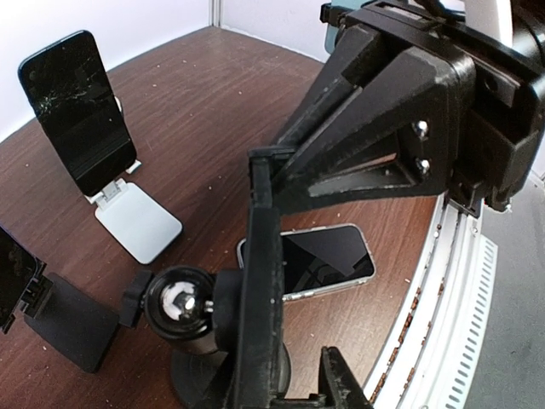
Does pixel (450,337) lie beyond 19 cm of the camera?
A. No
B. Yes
B. Yes
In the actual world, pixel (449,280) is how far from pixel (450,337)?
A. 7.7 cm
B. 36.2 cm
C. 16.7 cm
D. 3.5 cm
A. 7.7 cm
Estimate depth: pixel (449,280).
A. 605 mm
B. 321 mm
B. 321 mm
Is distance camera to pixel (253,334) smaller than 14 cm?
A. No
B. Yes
B. Yes
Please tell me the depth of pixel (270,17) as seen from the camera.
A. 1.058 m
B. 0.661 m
B. 0.661 m
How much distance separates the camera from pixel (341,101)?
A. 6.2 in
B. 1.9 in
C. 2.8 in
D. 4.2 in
D. 4.2 in
